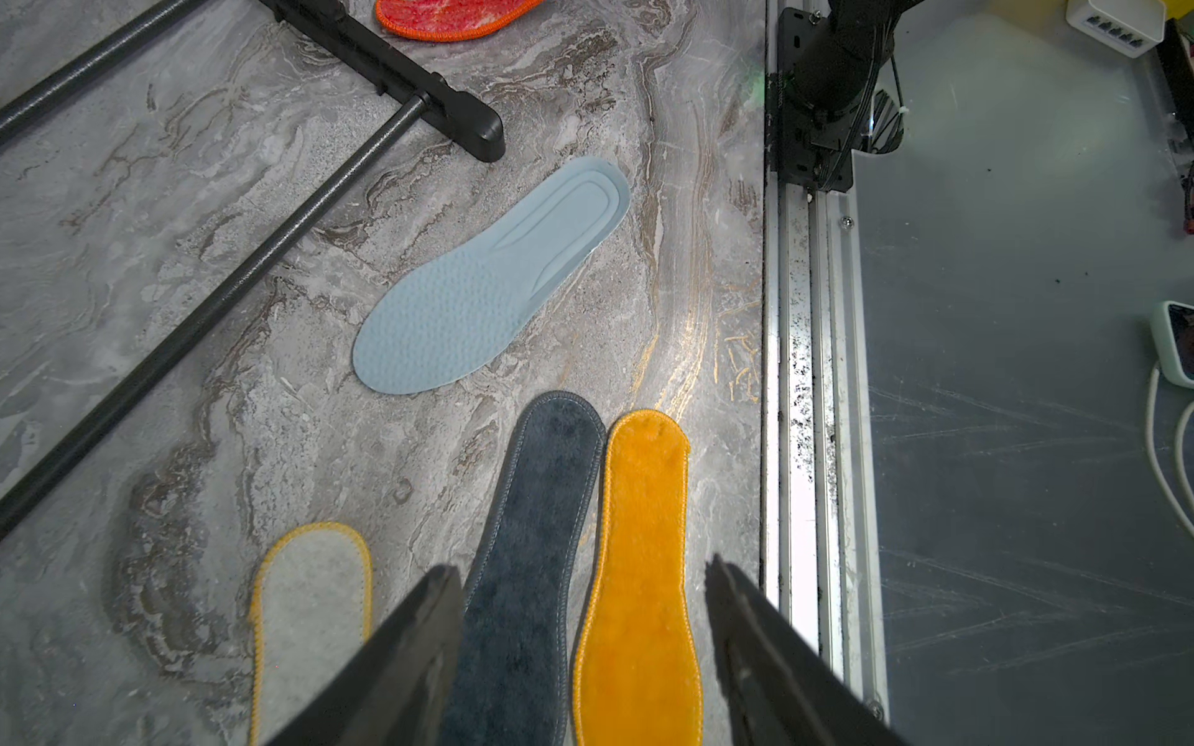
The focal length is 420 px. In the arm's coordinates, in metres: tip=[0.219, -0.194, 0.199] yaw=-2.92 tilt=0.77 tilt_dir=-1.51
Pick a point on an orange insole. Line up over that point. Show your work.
Orange insole: at (642, 567)
Where the gripper would land: (547, 523)
Offset right in the image ≈ 0.063 m
Offset up in the image ≈ -0.026 m
Image right, in the arm's axes = (cos(yaw), sin(yaw)) = (cos(-2.92), sin(-2.92)) = (-0.976, -0.220)
Image up, in the arm's axes = (-sin(yaw), cos(yaw)) = (0.220, -0.976)
Move = offset right × image right + offset up × image up = 0.063 × (-0.976, -0.220) + (-0.026) × (0.220, -0.976) = (-0.067, 0.012) m
Target = tip + move = (0.219, -0.194) + (-0.067, 0.012) = (0.152, -0.182) m
Length of the move = √((-0.067)² + 0.012²) = 0.068 m
Lined up before moving (within 0.02 m)? 0.068 ≥ 0.02, so no
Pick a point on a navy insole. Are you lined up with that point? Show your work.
Navy insole: at (523, 582)
Where the gripper would land: (547, 523)
Offset right in the image ≈ -0.013 m
Offset up in the image ≈ -0.032 m
Image right, in the arm's axes = (cos(yaw), sin(yaw)) = (cos(-2.92), sin(-2.92)) = (-0.976, -0.220)
Image up, in the arm's axes = (-sin(yaw), cos(yaw)) = (0.220, -0.976)
Move = offset right × image right + offset up × image up = -0.013 × (-0.976, -0.220) + (-0.032) × (0.220, -0.976) = (0.006, 0.034) m
Target = tip + move = (0.219, -0.194) + (0.006, 0.034) = (0.225, -0.160) m
Length of the move = √(0.006² + 0.034²) = 0.035 m
Lined up (within 0.02 m)? 0.035 ≥ 0.02, so no
